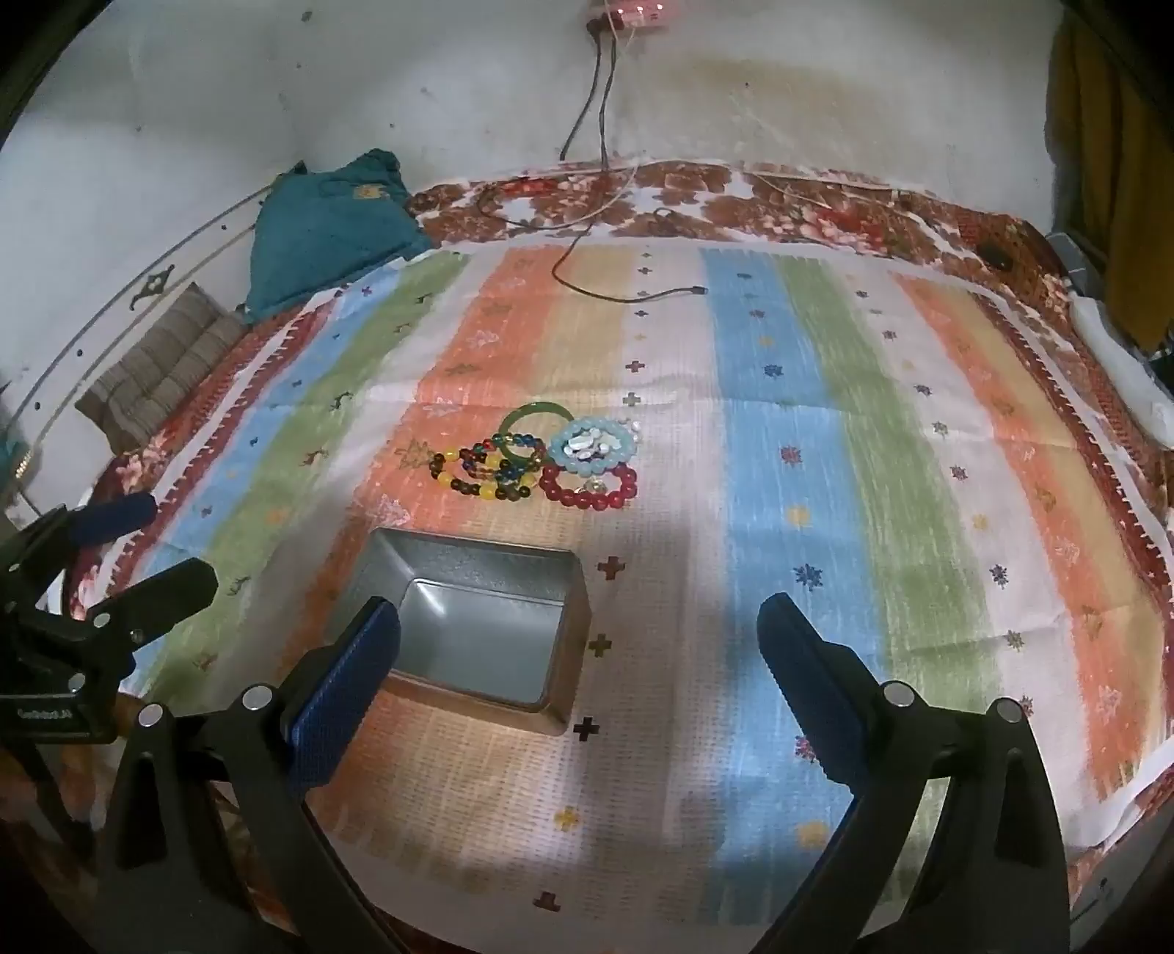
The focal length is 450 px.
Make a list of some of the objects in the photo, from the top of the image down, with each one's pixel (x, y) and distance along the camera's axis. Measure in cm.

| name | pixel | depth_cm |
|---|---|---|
| teal pillow | [315, 232] | 72.3 |
| light blue bead bracelet | [621, 442] | 38.2 |
| black and yellow bracelet | [495, 477] | 37.1 |
| red bead bracelet | [583, 499] | 34.9 |
| metal loaf pan | [496, 632] | 27.8 |

